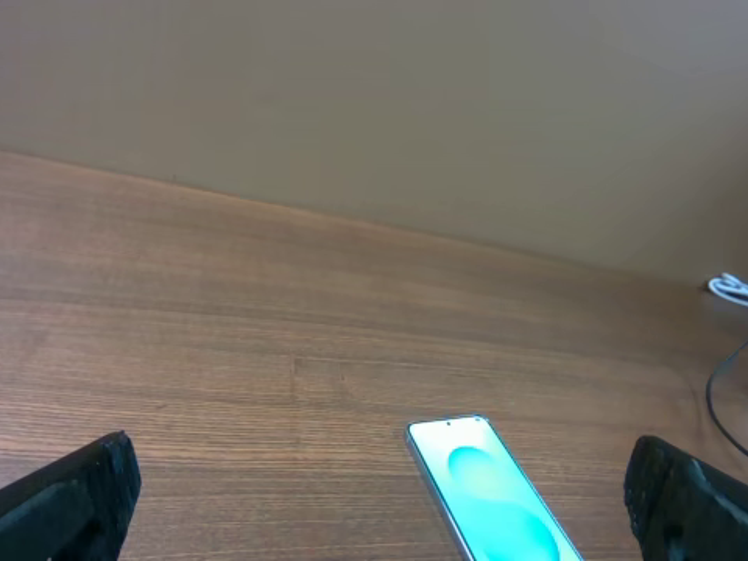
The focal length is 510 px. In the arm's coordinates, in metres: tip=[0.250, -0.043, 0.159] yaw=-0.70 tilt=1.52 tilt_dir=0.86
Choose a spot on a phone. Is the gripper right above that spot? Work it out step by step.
Phone: at (502, 521)
Spot straight below the gripper: below the image
Error right in the image ≈ 0.124 m
Error up in the image ≈ 0.129 m
Image right, in the arm's axes = (cos(yaw), sin(yaw)) = (cos(-0.70), sin(-0.70)) = (0.765, -0.644)
Image up, in the arm's axes = (-sin(yaw), cos(yaw)) = (0.644, 0.765)
Move = error right × image right + error up × image up = 0.124 × (0.765, -0.644) + 0.129 × (0.644, 0.765) = (0.178, 0.019) m
New position = tip + move = (0.250, -0.043) + (0.178, 0.019) = (0.428, -0.024) m
Length of the move = √(0.178² + 0.019²) = 0.179 m
Lined up (within 0.02 m)? 0.179 ≥ 0.02, so no
